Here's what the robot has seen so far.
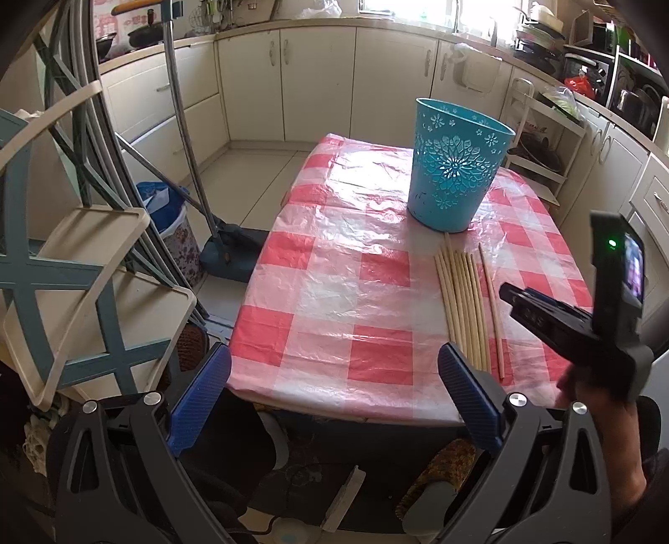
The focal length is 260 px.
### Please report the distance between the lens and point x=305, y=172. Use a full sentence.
The depth of point x=305, y=172 is 41.1 centimeters.

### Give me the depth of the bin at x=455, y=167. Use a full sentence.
The camera sees the bin at x=455, y=167 at a depth of 25.7 centimeters.

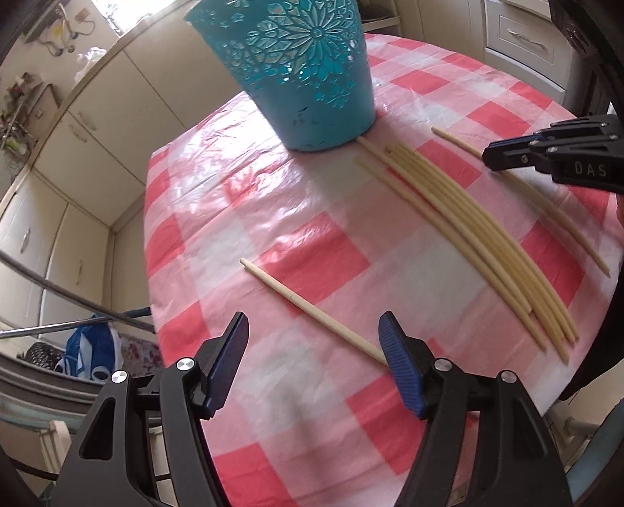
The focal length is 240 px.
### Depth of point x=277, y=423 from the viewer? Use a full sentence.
The distance between the lens and point x=277, y=423 is 11.2 centimeters.

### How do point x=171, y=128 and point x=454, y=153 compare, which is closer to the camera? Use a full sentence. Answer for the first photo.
Measured from the camera, the closer of point x=171, y=128 and point x=454, y=153 is point x=454, y=153.

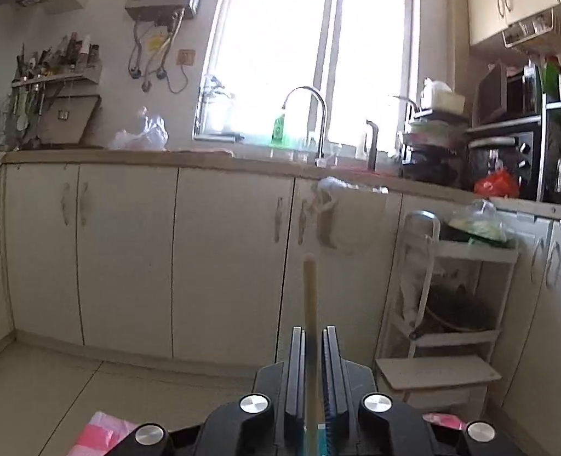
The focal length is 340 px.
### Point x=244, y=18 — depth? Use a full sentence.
Measured from the camera, point x=244, y=18 is 154.9 centimeters away.

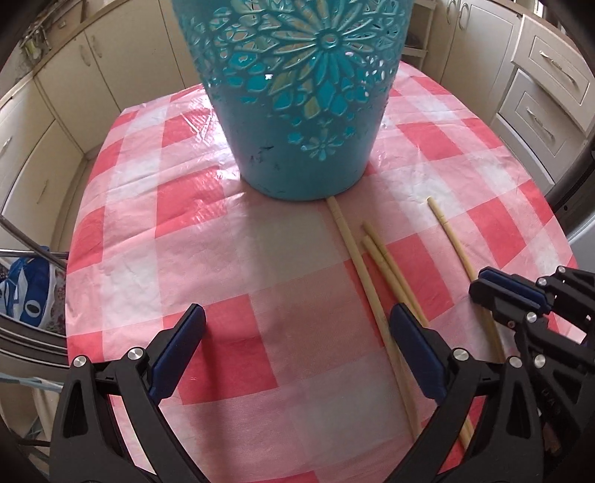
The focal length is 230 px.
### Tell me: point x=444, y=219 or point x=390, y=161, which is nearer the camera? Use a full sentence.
Point x=444, y=219 and point x=390, y=161 differ in depth, and the closer of them is point x=444, y=219.

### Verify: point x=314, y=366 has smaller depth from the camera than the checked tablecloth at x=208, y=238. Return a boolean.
True

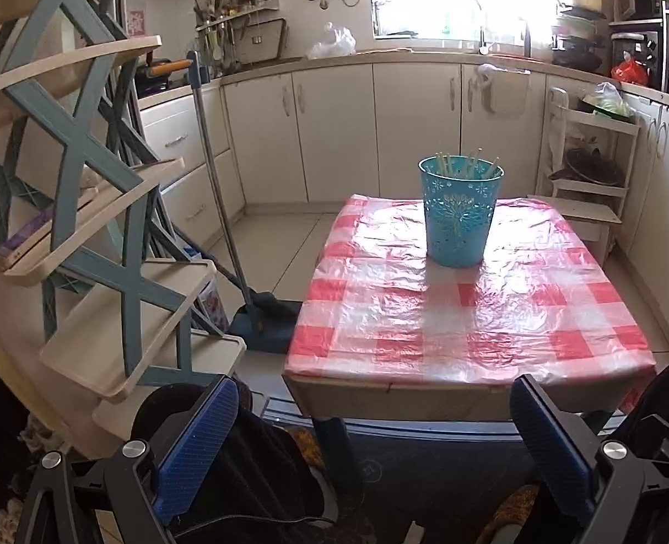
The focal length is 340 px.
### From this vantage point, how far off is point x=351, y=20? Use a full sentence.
From the lens, point x=351, y=20 is about 156.0 centimeters away.

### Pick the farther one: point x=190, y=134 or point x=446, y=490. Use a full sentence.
Between point x=190, y=134 and point x=446, y=490, the more distant from the lens is point x=190, y=134.

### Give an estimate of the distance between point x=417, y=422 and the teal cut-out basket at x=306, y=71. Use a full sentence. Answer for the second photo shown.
A string stretched from point x=417, y=422 to the teal cut-out basket at x=306, y=71 would measure 21.9 centimeters.

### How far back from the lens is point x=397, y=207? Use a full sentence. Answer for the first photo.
Relative to the camera, point x=397, y=207 sits at a depth of 36.4 centimeters.

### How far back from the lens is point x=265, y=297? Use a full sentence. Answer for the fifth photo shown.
Point x=265, y=297 sits 101.4 centimeters from the camera.

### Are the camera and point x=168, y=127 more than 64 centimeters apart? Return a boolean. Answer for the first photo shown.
True

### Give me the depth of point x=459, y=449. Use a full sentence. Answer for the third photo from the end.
The estimated depth of point x=459, y=449 from the camera is 5.6 centimeters.

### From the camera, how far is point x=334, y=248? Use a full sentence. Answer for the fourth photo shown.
Measured from the camera, point x=334, y=248 is 13.6 centimeters away.

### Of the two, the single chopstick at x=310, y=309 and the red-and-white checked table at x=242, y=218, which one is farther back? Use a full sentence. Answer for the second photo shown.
Depth comparison of the single chopstick at x=310, y=309 and the red-and-white checked table at x=242, y=218: the farther is the red-and-white checked table.

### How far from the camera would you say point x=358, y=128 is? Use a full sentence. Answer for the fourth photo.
The camera sees point x=358, y=128 at a depth of 10.5 centimeters.

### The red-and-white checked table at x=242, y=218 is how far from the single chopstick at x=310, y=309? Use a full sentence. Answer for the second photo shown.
Between the single chopstick at x=310, y=309 and the red-and-white checked table at x=242, y=218, the distance is 9.8 centimeters.

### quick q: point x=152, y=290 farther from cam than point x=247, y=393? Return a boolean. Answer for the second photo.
True

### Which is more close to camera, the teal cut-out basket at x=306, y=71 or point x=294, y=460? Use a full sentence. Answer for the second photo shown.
In the depth comparison of the teal cut-out basket at x=306, y=71 and point x=294, y=460, the closer one is point x=294, y=460.

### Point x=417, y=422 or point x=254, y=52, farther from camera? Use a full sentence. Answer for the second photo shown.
For point x=417, y=422 versus point x=254, y=52, the deeper object is point x=254, y=52.

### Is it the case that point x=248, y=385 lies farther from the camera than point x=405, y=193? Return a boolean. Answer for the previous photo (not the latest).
False

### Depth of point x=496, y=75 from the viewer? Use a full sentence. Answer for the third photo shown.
Point x=496, y=75 lies at roughly 120.1 centimeters from the camera.

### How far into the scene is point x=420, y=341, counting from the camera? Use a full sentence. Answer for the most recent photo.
Measured from the camera, point x=420, y=341 is 41.0 centimeters away.

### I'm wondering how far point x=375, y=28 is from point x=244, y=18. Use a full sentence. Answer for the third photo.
As the crow flies, point x=244, y=18 to point x=375, y=28 is 72.3 centimeters.

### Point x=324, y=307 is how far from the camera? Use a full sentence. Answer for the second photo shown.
The image puts point x=324, y=307 at a depth of 14.0 centimeters.

